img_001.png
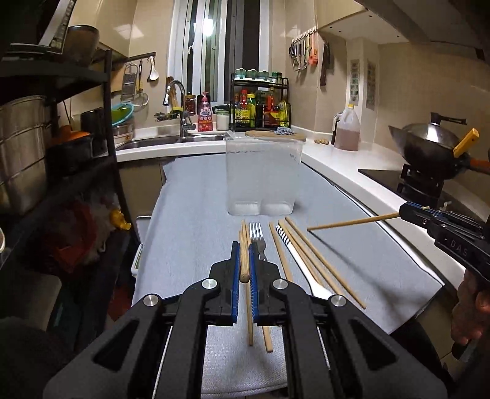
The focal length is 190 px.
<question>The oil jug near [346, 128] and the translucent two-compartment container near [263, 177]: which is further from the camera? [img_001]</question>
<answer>the oil jug</answer>
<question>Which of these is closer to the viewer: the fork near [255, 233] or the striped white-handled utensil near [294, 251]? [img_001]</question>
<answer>the striped white-handled utensil</answer>
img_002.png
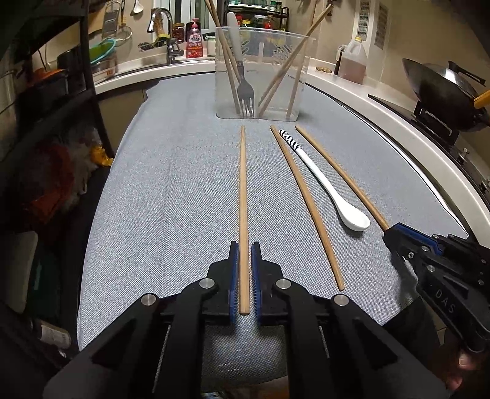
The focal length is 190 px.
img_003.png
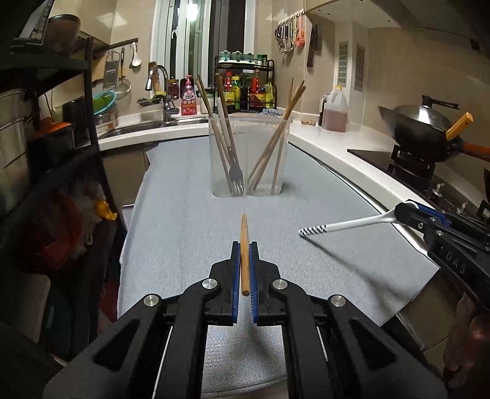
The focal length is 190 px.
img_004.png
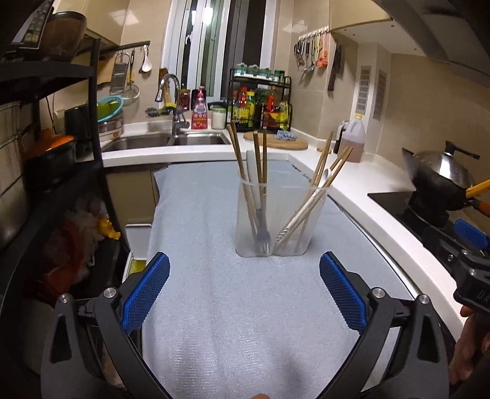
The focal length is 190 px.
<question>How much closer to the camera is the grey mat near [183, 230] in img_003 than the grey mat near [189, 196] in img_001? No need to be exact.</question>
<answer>18 cm</answer>
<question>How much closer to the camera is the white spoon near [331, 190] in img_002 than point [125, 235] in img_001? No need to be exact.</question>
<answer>61 cm</answer>
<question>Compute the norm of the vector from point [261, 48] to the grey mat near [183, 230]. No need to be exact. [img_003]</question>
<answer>143 cm</answer>
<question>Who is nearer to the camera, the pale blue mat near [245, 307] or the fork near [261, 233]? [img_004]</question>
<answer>the pale blue mat</answer>
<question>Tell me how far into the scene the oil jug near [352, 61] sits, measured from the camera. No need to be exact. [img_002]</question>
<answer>59 cm</answer>
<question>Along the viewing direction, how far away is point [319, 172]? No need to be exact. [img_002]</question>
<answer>19 cm</answer>
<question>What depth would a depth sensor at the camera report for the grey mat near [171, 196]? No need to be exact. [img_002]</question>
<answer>16 cm</answer>
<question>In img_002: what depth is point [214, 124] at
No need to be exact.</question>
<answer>27 cm</answer>
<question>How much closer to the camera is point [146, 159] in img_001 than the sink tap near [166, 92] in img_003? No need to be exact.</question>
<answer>21 cm</answer>
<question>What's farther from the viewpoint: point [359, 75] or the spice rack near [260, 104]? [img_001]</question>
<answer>the spice rack near [260, 104]</answer>
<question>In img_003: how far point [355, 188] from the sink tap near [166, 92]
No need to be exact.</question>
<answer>115 cm</answer>
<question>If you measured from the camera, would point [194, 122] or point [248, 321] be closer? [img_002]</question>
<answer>point [248, 321]</answer>
